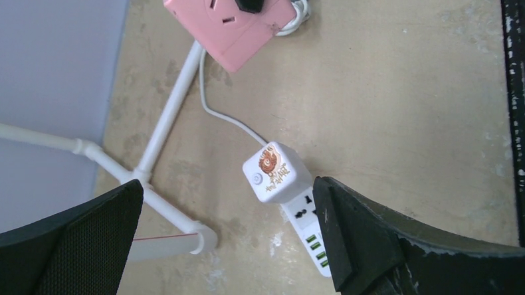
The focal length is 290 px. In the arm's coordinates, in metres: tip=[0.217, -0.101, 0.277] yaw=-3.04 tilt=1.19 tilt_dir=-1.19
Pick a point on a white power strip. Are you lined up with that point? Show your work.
White power strip: at (277, 173)
Where the gripper would land if lowered straight down: (356, 202)
Offset right in the image: about -0.060 m
Offset up in the image: about 0.029 m
Image right, in the arm's axes = (cos(yaw), sin(yaw)) = (cos(-3.04), sin(-3.04)) = (-0.995, -0.101)
Image up, in the arm's axes = (-sin(yaw), cos(yaw)) = (0.101, -0.995)
Move = offset right * image right + offset up * image up = -0.060 * (-0.995, -0.101) + 0.029 * (0.101, -0.995) = (0.063, -0.023) m
New position = tip + move = (0.217, -0.101) + (0.063, -0.023) = (0.280, -0.124) m
Length of the move = sqrt(0.063^2 + (-0.023)^2) = 0.067 m
Lined up (within 0.02 m)? 0.067 >= 0.02, so no
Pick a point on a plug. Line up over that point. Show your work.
Plug: at (232, 32)
Where the gripper would land if lowered straight down: (356, 202)
Offset right in the image: about -0.004 m
Offset up in the image: about 0.094 m
Image right, in the arm's axes = (cos(yaw), sin(yaw)) = (cos(-3.04), sin(-3.04)) = (-0.995, -0.101)
Image up, in the arm's axes = (-sin(yaw), cos(yaw)) = (0.101, -0.995)
Move = offset right * image right + offset up * image up = -0.004 * (-0.995, -0.101) + 0.094 * (0.101, -0.995) = (0.013, -0.093) m
New position = tip + move = (0.217, -0.101) + (0.013, -0.093) = (0.230, -0.194) m
Length of the move = sqrt(0.013^2 + (-0.093)^2) = 0.094 m
Lined up before the move (within 0.02 m)? 0.094 >= 0.02, so no
